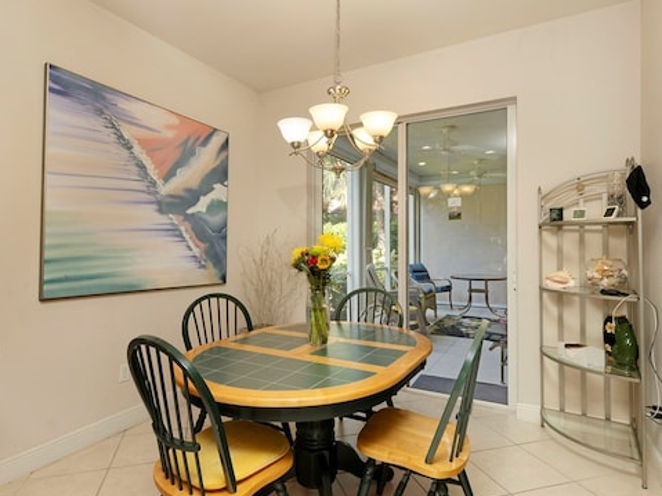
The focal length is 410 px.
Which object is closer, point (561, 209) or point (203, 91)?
point (561, 209)

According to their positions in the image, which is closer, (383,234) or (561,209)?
(561,209)

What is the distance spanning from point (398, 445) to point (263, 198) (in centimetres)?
291

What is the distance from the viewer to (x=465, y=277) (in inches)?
139

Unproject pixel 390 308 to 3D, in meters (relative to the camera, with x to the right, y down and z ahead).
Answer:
(0.42, 0.43, 2.95)

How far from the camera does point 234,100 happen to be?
3780 mm

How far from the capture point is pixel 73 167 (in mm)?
2372

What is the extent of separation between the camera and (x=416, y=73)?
3387 mm

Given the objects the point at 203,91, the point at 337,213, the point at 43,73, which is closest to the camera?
the point at 43,73

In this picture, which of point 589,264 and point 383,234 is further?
point 383,234

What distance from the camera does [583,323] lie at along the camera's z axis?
9.41 feet

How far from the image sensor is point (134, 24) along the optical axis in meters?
2.78

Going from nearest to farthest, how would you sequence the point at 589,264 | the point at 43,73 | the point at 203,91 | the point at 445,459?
the point at 445,459, the point at 43,73, the point at 589,264, the point at 203,91

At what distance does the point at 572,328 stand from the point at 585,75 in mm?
1711

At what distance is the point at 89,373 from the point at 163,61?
7.51ft

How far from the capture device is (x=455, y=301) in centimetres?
368

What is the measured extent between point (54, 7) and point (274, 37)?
1425mm

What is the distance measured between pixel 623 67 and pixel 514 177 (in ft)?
3.00

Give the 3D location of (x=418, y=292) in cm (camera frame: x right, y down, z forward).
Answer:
(76, 39, 367)

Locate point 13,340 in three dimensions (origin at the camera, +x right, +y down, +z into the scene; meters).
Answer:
(-1.72, 0.50, 2.12)

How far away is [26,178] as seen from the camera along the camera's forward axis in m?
2.17

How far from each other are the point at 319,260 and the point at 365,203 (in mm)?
2062

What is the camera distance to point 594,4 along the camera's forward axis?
274 cm
